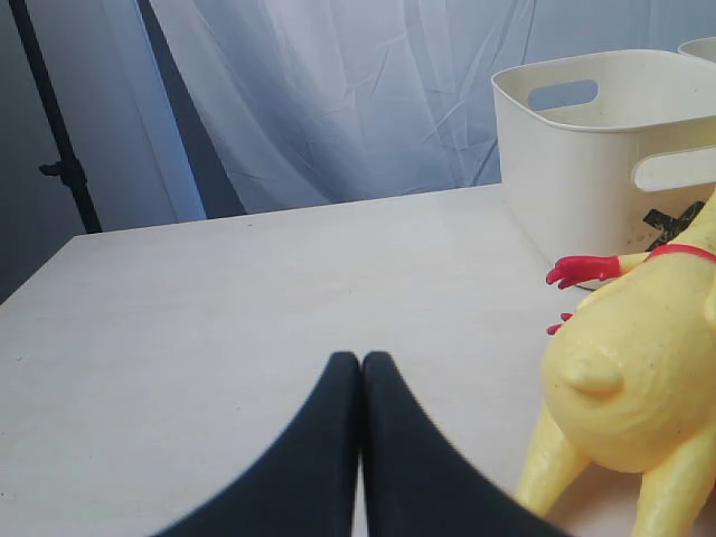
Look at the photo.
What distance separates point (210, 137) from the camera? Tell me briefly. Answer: 93.2 centimeters or so.
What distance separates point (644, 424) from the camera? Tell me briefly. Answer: 24.0 centimeters or so.
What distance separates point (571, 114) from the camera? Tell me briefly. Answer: 61.1 centimeters or so.
